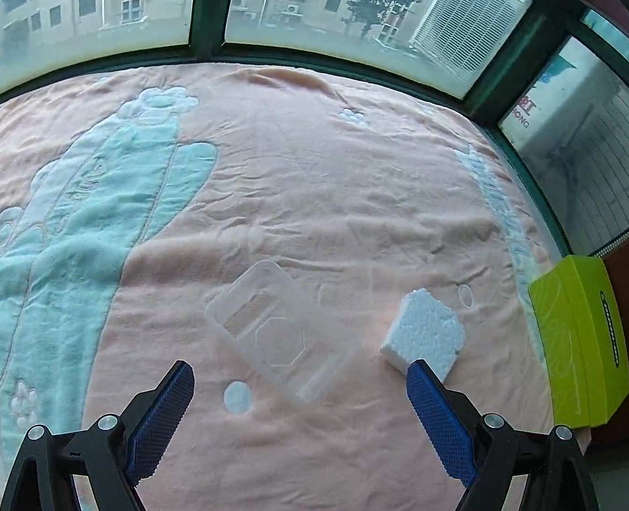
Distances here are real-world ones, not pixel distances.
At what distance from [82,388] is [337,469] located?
182 mm

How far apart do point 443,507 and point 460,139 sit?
1.803ft

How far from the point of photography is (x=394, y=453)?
0.165 m

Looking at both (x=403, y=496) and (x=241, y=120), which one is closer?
(x=403, y=496)

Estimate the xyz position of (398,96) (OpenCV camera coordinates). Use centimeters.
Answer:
(15.9, -30.1, 46.0)

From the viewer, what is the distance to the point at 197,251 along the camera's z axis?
0.653 feet

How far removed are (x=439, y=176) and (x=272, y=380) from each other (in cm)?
32.8

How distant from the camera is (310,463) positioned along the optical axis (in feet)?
0.487

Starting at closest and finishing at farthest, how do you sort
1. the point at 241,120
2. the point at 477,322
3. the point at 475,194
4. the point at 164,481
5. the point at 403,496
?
the point at 164,481, the point at 403,496, the point at 477,322, the point at 241,120, the point at 475,194

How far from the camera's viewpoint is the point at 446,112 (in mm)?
504

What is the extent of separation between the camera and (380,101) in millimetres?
414

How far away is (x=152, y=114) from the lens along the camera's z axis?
0.870 feet

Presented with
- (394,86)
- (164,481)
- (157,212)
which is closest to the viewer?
(164,481)

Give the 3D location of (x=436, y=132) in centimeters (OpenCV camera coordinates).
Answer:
(21.2, -21.7, 43.1)

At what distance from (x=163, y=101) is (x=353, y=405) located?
0.380 m

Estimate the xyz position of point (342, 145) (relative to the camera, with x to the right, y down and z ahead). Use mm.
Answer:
(34, -129, 316)

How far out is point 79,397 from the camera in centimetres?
12.2

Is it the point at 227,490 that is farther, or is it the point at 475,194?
the point at 475,194

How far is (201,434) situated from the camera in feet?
0.459

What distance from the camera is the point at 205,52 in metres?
0.350

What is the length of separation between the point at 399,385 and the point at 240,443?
4.86 inches

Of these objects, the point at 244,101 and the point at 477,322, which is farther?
the point at 244,101

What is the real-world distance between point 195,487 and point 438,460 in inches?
7.19
